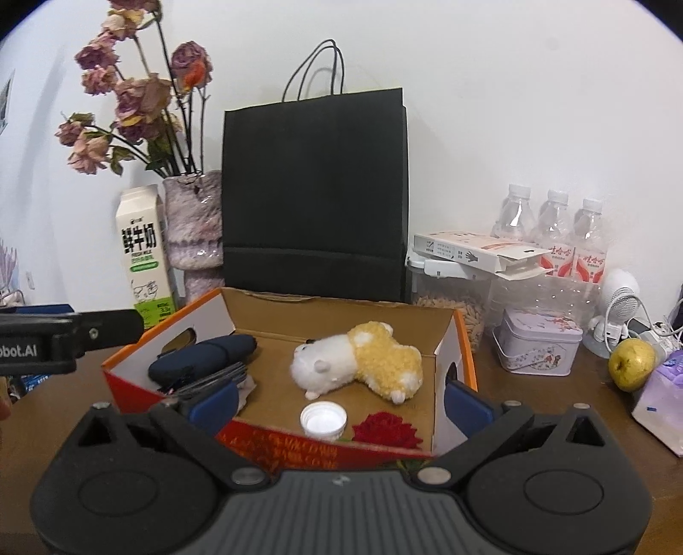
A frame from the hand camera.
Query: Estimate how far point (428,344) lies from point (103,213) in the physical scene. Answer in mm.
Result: roughly 822 mm
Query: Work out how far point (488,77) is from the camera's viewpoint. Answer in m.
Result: 0.333 m.
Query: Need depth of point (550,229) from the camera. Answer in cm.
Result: Maybe 37.3 cm.
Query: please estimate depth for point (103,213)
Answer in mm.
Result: 625 mm or so.
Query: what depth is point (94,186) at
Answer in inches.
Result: Somewhere near 23.7 in.
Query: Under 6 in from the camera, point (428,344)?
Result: nope
